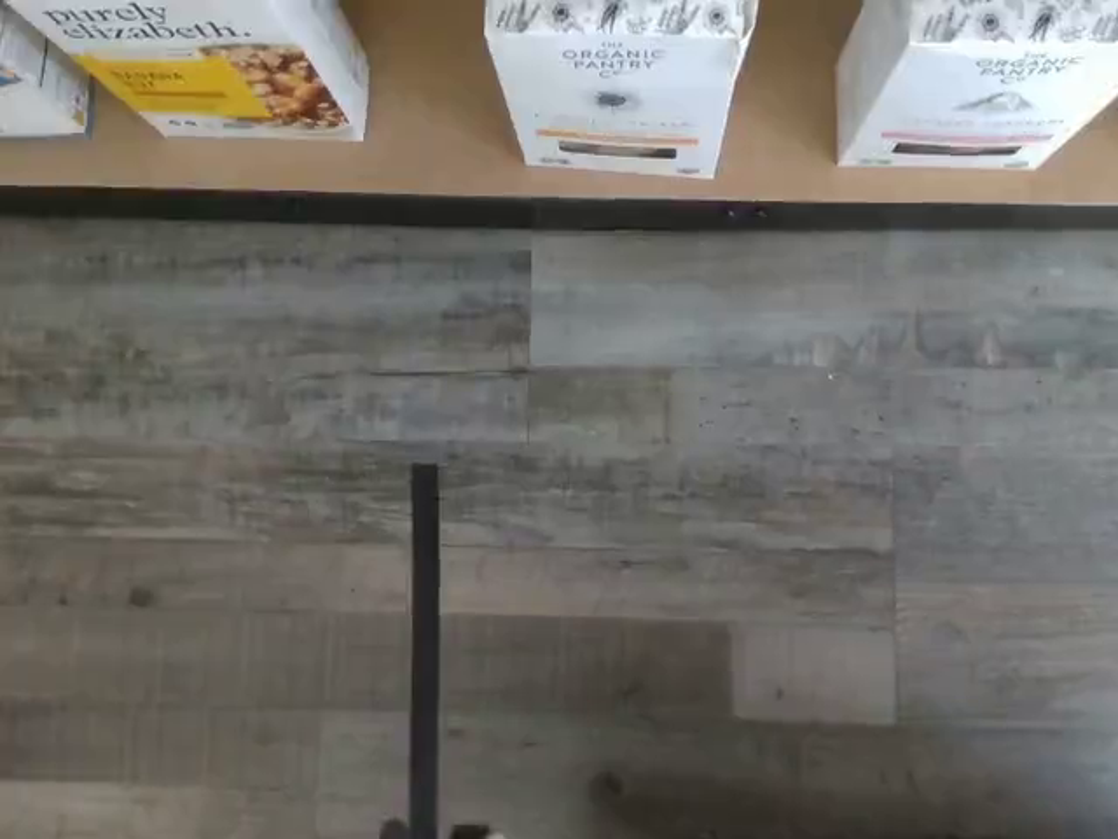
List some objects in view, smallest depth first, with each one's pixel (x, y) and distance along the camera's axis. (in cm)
1. white cardboard box: [1005, 84]; 52.4 cm
2. white cardboard box: [628, 86]; 53.5 cm
3. white cardboard box: [224, 69]; 56.9 cm
4. white cardboard box: [42, 93]; 63.0 cm

